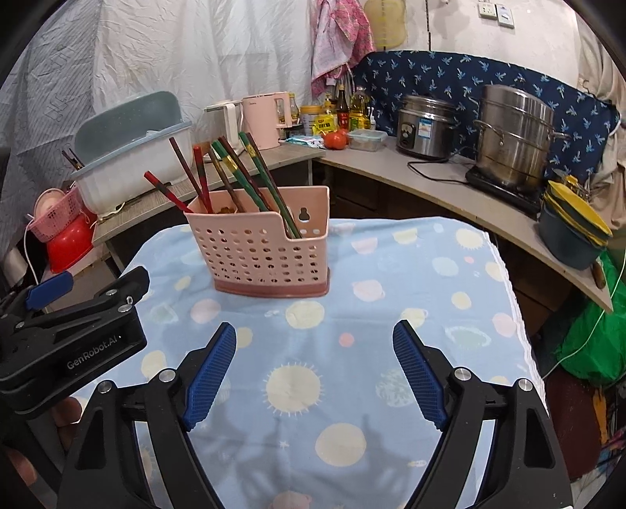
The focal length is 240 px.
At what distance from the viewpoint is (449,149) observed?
2.638 feet

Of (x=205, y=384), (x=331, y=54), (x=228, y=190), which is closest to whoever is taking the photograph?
(x=205, y=384)

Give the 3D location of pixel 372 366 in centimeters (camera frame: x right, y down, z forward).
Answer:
(6.8, 12.1, 26.3)

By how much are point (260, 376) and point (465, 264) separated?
36.5cm

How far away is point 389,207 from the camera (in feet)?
2.681

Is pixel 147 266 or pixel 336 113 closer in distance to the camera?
pixel 147 266

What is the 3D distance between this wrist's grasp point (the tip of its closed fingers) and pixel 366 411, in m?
0.163

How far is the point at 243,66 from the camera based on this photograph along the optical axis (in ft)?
2.517

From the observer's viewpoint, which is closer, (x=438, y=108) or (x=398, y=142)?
(x=438, y=108)

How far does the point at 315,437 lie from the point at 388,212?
2.563 ft

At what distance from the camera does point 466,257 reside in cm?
37.4

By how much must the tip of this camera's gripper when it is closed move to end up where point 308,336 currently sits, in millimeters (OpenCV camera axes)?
(-10, 56, 173)

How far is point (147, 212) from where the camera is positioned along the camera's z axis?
1.664 ft

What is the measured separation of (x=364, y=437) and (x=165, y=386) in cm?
21.8

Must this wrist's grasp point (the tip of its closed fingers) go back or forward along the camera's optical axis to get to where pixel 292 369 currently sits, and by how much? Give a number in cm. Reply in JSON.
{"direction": "forward", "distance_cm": 13.8}

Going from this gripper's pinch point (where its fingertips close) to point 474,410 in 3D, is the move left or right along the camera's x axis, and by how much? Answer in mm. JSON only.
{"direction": "right", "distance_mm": 49}

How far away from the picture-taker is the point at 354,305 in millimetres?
333

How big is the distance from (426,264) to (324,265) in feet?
0.590

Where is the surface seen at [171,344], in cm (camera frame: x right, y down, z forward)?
(-20.5, 11.6, 29.1)

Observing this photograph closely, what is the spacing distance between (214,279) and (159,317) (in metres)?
0.115

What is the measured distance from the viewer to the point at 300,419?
0.220 metres

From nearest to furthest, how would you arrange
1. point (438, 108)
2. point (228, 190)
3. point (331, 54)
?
1. point (228, 190)
2. point (438, 108)
3. point (331, 54)

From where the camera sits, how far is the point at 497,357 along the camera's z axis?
23.7cm

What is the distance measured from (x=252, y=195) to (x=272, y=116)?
749 mm

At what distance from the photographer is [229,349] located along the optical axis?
0.343 ft

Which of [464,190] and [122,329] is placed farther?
[464,190]

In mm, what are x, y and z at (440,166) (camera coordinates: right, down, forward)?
(487, -377, 799)
